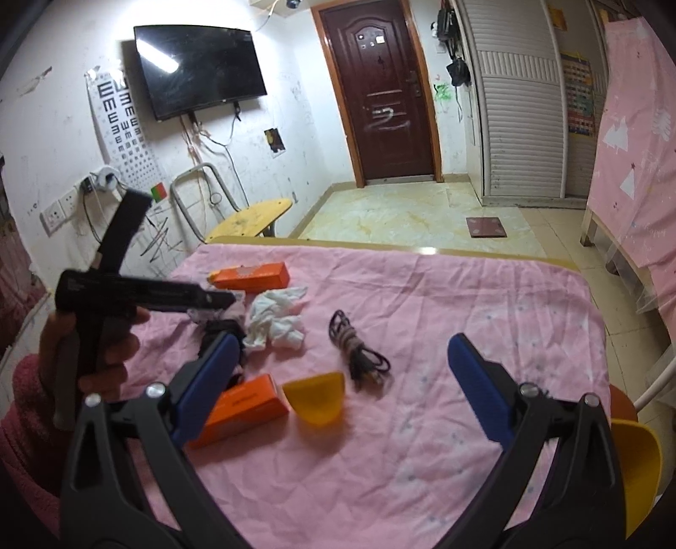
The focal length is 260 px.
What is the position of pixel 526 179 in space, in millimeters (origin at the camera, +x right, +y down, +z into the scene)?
(1445, -686, 1584)

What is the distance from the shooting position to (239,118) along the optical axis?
53.45 inches

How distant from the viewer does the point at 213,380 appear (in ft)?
0.278

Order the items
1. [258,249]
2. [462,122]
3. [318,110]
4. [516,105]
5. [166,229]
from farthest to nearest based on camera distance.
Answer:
[318,110], [462,122], [516,105], [166,229], [258,249]

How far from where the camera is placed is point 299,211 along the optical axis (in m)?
2.133

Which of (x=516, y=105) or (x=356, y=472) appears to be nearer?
(x=356, y=472)

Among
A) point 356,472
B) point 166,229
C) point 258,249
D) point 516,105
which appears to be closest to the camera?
point 356,472

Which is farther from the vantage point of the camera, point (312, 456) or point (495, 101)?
point (495, 101)

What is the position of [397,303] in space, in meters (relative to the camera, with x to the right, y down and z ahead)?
(0.049, 0.033, 0.229)

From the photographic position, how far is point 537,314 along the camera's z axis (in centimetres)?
17.2

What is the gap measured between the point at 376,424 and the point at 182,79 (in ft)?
4.729

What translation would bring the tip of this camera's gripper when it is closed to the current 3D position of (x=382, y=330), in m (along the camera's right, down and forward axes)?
(0.032, 0.016, 0.081)

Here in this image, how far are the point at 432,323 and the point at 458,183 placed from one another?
2.514 meters

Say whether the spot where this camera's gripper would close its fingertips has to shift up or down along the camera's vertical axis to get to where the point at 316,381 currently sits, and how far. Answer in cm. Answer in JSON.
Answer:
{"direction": "down", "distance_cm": 3.3}

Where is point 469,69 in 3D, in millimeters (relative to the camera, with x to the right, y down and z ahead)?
(874, -1358, 1242)

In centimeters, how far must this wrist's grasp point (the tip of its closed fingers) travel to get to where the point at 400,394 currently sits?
7.1

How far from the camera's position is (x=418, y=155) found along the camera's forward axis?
7.757ft

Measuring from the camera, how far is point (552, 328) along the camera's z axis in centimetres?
15.6

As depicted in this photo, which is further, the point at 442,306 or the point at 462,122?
the point at 462,122

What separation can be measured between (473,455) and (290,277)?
256 millimetres

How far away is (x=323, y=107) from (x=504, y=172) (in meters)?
1.782

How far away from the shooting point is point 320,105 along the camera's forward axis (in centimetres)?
223.6

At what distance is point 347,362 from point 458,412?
92 millimetres

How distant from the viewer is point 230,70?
1.106 meters

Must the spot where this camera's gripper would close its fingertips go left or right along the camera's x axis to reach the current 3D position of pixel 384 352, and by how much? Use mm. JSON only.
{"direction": "right", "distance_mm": 31}

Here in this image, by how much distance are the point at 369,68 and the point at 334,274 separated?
254.2cm

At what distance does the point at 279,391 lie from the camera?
0.571ft
